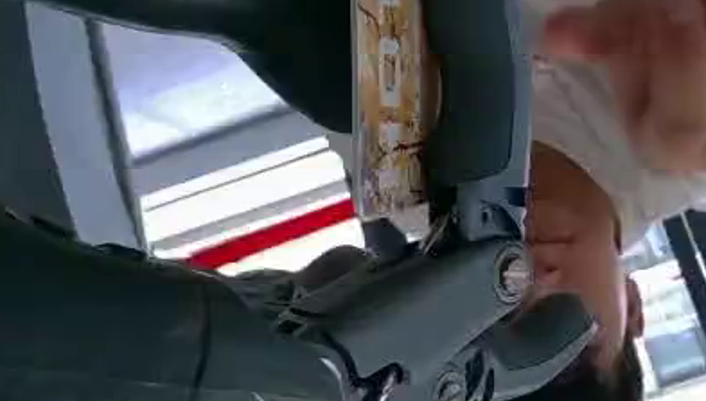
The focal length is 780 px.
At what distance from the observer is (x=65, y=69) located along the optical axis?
136.6cm

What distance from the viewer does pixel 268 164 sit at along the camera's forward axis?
3.52 meters

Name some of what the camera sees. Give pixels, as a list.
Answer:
- card [387, 6]

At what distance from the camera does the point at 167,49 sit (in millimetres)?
2519

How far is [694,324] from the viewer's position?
122.27 inches

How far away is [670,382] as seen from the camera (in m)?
3.14

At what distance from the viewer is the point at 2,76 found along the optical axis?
1.26 metres

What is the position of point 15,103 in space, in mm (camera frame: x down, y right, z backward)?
(-153, -512, -1253)

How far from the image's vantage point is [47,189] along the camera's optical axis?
1227 millimetres

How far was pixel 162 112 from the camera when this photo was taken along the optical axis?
9.889ft
